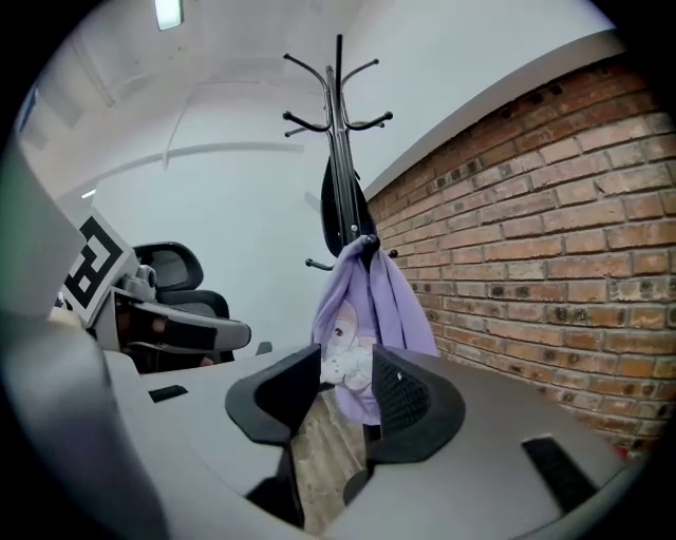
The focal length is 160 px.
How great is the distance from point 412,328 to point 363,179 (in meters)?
0.779

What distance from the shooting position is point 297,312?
1129 mm

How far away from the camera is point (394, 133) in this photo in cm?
50.3

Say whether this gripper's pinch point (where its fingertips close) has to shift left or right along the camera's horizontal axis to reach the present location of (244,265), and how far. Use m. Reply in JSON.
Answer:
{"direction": "left", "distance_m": 0.682}

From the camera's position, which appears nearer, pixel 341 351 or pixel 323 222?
pixel 341 351

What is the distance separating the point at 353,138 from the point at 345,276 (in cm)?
98.7

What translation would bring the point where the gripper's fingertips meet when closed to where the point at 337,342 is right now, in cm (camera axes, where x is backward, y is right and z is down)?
(-9.7, -0.1, 4.7)

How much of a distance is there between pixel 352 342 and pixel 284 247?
1052 mm

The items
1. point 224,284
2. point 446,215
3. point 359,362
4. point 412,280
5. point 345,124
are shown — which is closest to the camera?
point 359,362

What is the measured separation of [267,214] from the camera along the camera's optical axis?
1.084 meters

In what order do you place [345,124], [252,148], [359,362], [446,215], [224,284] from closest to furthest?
[359,362]
[345,124]
[446,215]
[224,284]
[252,148]

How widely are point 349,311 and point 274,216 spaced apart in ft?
3.707

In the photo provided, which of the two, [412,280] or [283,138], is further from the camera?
[283,138]

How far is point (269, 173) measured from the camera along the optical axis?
1.095m

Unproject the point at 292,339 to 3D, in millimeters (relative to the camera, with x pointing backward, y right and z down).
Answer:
(-1103, -383, 528)

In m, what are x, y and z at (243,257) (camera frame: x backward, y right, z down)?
(-1.009, -0.699, -0.075)

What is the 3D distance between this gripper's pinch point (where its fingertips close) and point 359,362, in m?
0.114

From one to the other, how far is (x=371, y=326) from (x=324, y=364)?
0.270 ft

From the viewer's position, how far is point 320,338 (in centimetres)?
19.9

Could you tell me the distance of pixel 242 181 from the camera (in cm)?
101.4

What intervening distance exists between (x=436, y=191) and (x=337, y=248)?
1.641ft

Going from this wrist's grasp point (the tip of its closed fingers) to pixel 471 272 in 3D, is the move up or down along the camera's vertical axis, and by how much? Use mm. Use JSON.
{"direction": "up", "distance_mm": 39}

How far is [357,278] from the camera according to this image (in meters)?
0.205

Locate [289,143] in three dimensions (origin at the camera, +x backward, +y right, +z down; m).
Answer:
(-1.119, -0.455, -1.064)

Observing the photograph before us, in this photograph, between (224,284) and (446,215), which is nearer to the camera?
(446,215)

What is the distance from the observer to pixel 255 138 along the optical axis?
39.73 inches

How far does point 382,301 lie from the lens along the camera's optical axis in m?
0.198
